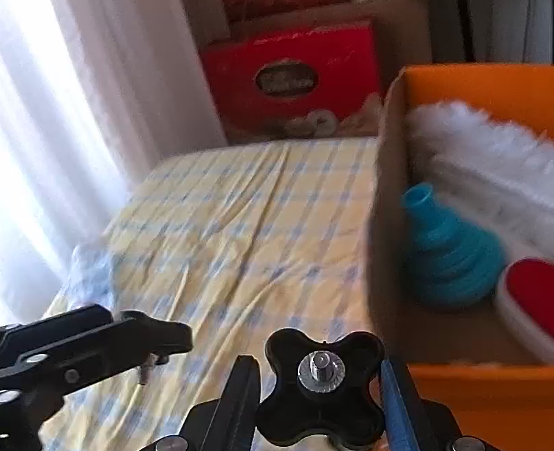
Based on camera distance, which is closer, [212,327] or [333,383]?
[333,383]

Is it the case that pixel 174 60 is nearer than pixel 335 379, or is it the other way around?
pixel 335 379

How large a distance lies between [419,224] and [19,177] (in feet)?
1.718

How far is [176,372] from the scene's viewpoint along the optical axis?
9.76 inches

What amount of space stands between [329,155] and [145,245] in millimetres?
188

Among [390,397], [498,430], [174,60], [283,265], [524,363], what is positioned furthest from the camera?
[174,60]

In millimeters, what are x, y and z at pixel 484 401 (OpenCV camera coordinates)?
(72, 62, 127)

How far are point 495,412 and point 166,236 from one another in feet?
0.914

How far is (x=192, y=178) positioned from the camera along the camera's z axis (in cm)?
41.2

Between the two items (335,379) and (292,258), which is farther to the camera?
(292,258)

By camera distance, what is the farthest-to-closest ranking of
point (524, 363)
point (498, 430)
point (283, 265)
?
point (283, 265)
point (524, 363)
point (498, 430)

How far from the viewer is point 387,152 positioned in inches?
9.61

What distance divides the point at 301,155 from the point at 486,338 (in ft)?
0.828

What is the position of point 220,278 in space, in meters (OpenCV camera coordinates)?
(-0.039, 0.036, 0.291)

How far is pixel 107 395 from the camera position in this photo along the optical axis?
0.825 feet

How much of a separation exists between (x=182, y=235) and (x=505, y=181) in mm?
248

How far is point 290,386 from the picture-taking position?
109 mm

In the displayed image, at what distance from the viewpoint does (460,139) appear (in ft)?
0.959

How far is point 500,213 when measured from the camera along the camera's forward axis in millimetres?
261

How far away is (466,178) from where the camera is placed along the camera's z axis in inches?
11.29

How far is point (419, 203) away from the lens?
0.706 ft

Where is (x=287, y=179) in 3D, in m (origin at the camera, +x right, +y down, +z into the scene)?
(0.010, -0.041, 0.380)

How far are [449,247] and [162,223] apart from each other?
9.33 inches
